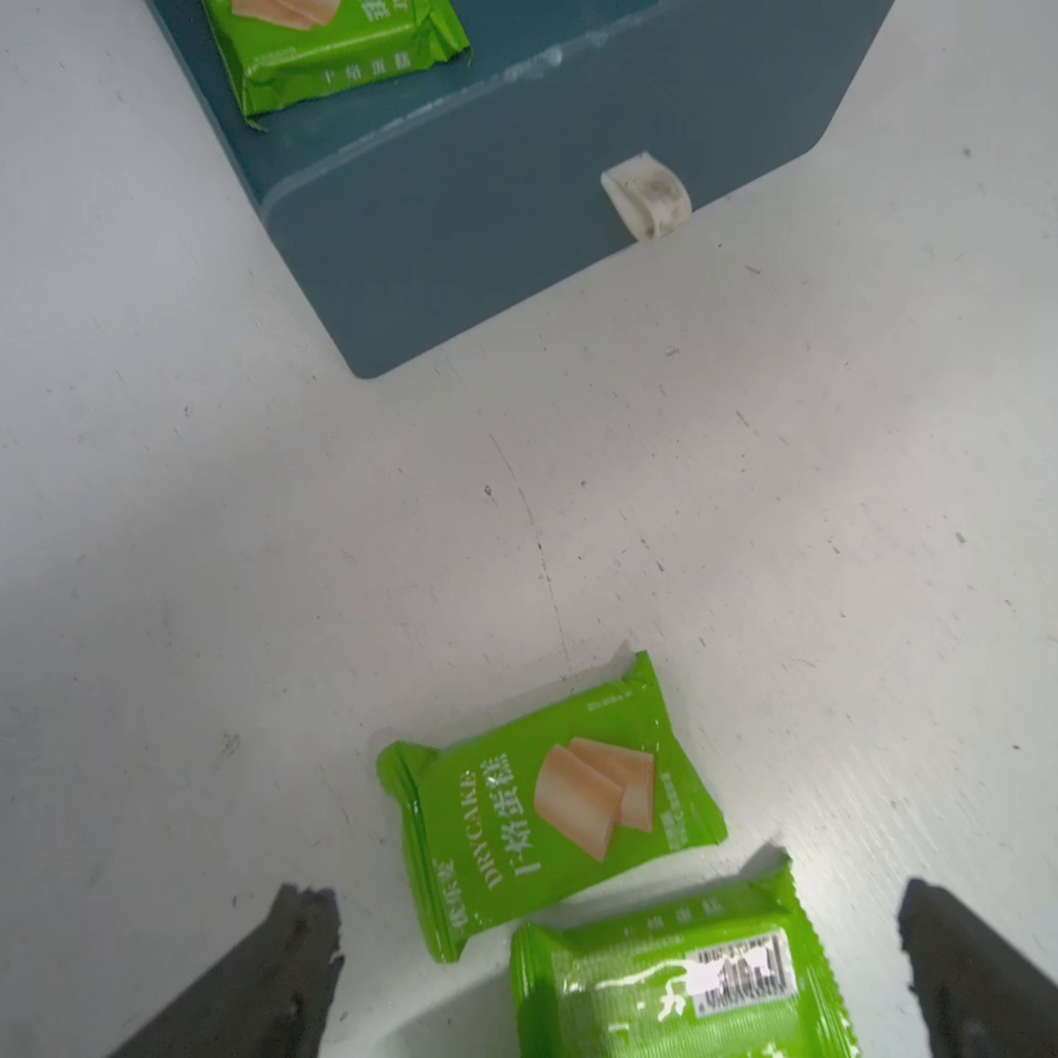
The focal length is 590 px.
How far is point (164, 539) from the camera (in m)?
0.172
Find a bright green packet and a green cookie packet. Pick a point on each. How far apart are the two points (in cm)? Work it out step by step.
Bright green packet: pixel (706, 975), depth ≈ 15.0 cm
Green cookie packet: pixel (535, 809), depth ≈ 15.5 cm
Offset in the image plane ≈ 5.7 cm
Depth offset = 15.5 - 15.0 = 0.5 cm
Total distance = √(offset in the image plane² + depth offset²) = √(5.7² + 0.5²) = 5.7 cm
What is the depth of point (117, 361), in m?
0.181
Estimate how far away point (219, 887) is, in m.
0.156
